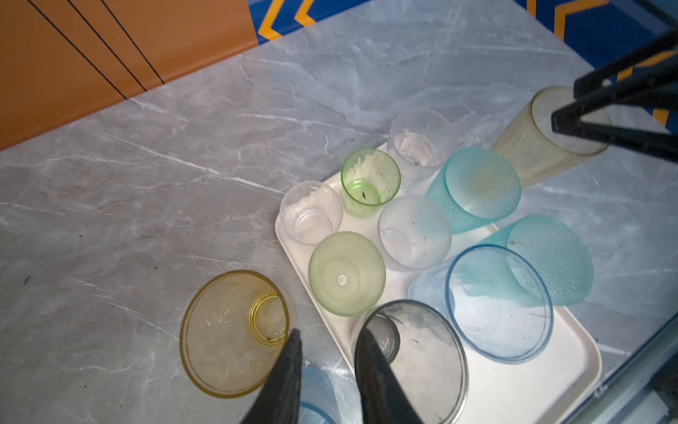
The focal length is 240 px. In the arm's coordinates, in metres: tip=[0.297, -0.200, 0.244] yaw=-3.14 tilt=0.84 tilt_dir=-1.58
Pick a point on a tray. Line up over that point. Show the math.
Tray: at (535, 390)
Spot straight below the gripper: (326, 318)
Error right in the picture: about 0.252 m
Error up in the picture: about -0.077 m
Picture right, in the arm's axes = (cos(yaw), sin(yaw)) = (cos(-3.14), sin(-3.14)) = (-1.000, -0.002)
Picture up, in the arm's axes = (-sin(yaw), cos(yaw)) = (0.002, -1.000)
Move = error right * picture right + error up * picture up = 0.252 * (-1.000, -0.002) + (-0.077) * (0.002, -1.000) = (-0.252, 0.076) m
Target = tip + move = (0.297, -0.200) + (-0.252, 0.076) = (0.045, -0.124) m
Length of the move = sqrt((-0.252)^2 + 0.076^2) = 0.263 m
Already lined up (within 0.02 m)? 0.263 >= 0.02, so no
